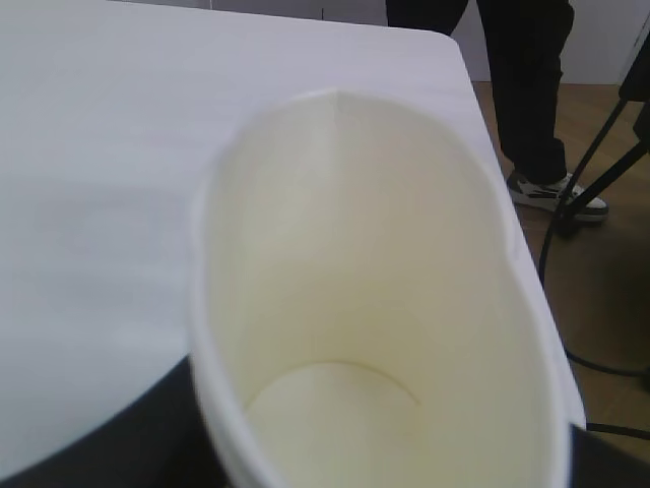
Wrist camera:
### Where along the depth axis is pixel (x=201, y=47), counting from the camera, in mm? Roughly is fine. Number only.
412

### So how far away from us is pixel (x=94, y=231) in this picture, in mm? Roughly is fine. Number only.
252

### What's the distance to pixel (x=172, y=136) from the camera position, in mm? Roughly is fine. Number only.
317

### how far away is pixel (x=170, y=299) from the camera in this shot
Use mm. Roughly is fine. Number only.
224

